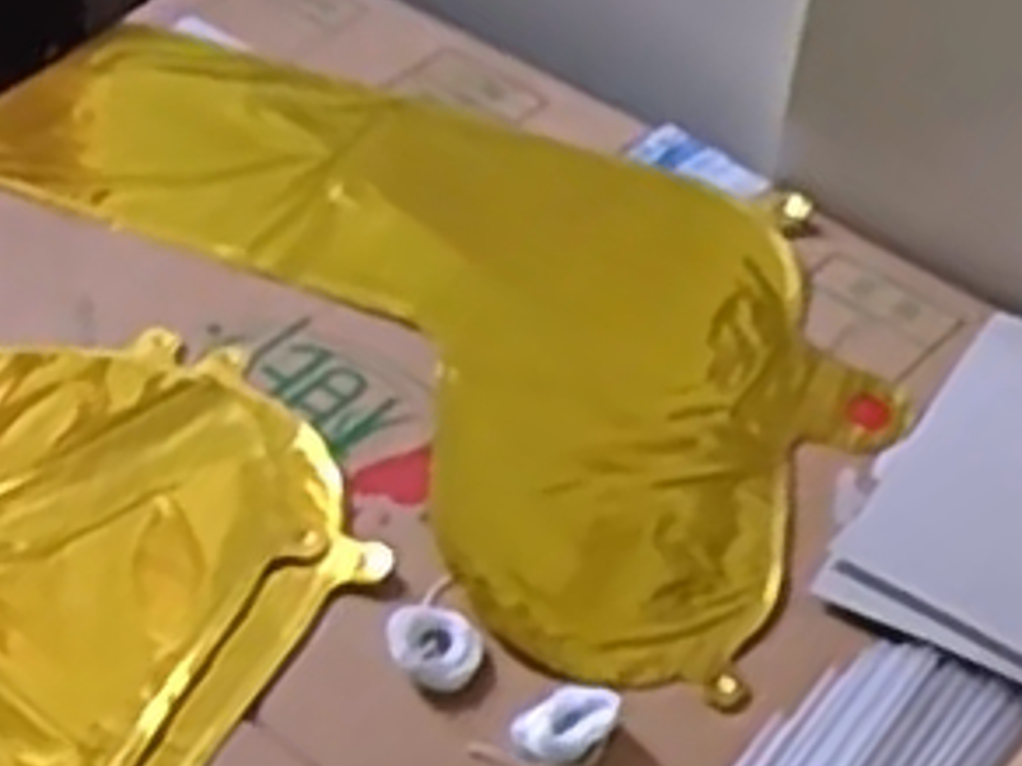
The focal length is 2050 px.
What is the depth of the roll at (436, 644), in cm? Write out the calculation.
Endpoints: (387, 650), (487, 650)
True span ≈ 3.0 cm
Apparent span = 487 - 387 = 100 px
Distance = focal length × true span / apparent span = 2050 × 3.0 / 100 = 61.5 cm
